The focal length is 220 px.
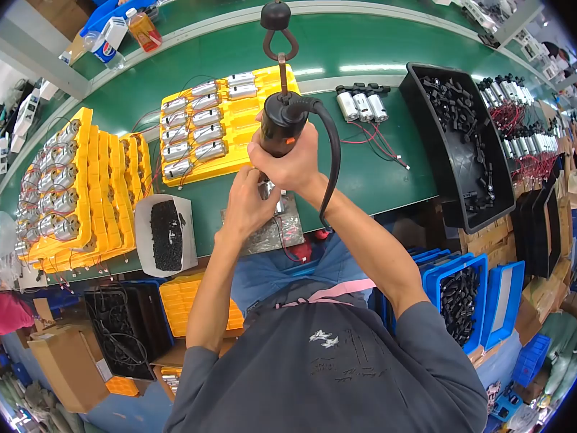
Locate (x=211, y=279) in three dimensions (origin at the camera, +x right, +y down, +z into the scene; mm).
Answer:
(-124, 103, 334)

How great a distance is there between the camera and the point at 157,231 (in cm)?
40.8

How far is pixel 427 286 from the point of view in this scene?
616 mm

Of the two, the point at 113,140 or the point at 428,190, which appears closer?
the point at 113,140

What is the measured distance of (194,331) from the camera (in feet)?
1.049

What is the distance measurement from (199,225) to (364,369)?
15.65 inches

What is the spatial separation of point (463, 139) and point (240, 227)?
626mm

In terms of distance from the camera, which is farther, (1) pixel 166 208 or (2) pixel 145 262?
(1) pixel 166 208

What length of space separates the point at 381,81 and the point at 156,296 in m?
1.116

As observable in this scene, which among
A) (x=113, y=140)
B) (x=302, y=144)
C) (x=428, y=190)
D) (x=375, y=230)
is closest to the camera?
(x=302, y=144)

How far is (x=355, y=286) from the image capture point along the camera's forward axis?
1.779ft

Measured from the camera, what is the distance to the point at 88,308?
0.564 m

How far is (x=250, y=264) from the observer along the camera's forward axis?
59.3 cm

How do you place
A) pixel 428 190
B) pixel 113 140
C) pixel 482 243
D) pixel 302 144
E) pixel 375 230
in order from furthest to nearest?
pixel 482 243
pixel 428 190
pixel 113 140
pixel 375 230
pixel 302 144

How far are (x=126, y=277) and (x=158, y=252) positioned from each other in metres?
0.838

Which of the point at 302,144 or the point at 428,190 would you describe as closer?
the point at 302,144

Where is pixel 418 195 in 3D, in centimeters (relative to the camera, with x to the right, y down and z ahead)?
(29.9, -4.9, 44.6)

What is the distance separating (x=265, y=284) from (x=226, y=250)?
0.256 meters

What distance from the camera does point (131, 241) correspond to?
33.2 cm

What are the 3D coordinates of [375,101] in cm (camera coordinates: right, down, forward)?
(19.9, -25.8, 42.4)

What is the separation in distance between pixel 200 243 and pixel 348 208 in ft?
1.010

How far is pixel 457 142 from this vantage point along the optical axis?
1.483 feet

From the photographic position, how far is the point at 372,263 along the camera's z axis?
294mm
